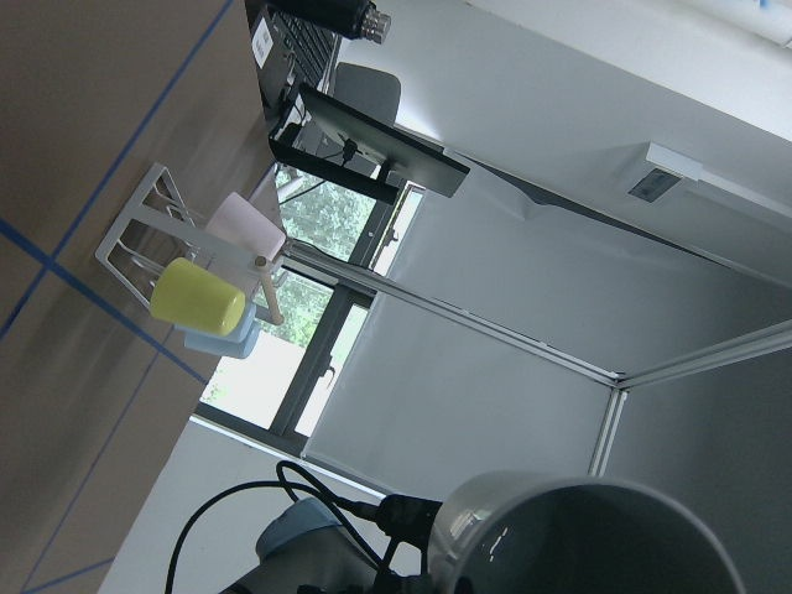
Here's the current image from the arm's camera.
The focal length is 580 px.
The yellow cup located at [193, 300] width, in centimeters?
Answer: about 6.4 centimetres
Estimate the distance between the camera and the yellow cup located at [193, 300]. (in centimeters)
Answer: about 62.6 centimetres
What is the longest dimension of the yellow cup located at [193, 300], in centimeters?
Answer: about 9.6 centimetres
